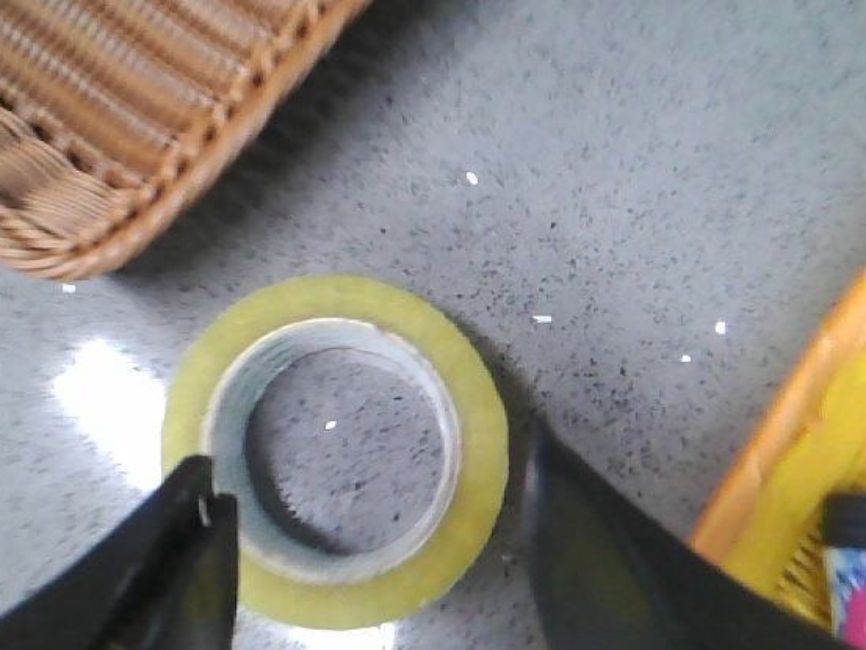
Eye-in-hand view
Q: For the tape at column 304, row 586, give the up-or-down offset from the gripper's boresight in the wrist image. Roughly is fine.
A: Down by 4 inches.
Q: The gripper needs to line up with the brown wicker basket at column 68, row 86; what side-to-side move does that take? Roughly is fine.
A: Left by 5 inches.
Q: What planar nudge makes the fingers point straight at the yellow basket at column 760, row 525? Roughly is fine.
A: Right by 4 inches; down by 3 inches.
Q: How far must the jaws travel forward to reach the level of the brown wicker basket at column 68, row 86? Roughly is fine.
A: 9 inches.
